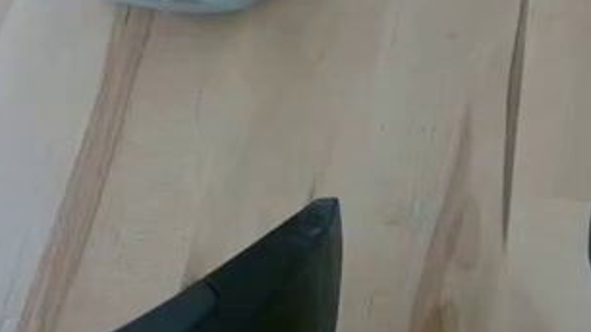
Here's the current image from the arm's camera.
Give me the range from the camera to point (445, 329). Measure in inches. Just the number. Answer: 6.3
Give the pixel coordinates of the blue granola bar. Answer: not in view
